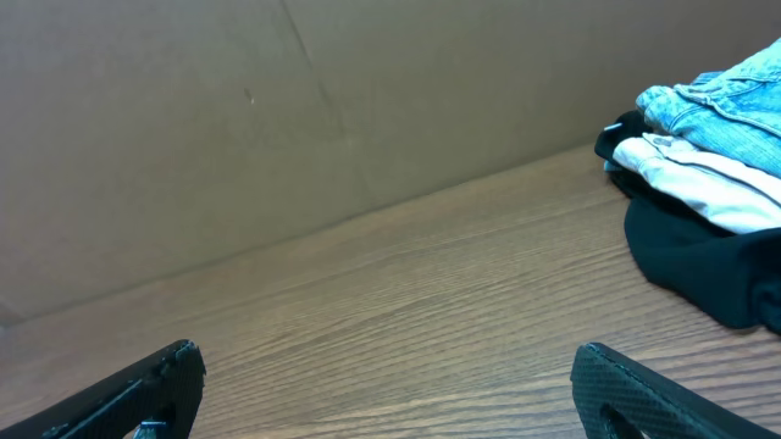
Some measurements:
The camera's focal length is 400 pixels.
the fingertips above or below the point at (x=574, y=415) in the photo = Above
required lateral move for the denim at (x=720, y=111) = Right
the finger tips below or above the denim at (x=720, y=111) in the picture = Below
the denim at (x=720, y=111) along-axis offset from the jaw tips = 30 centimetres
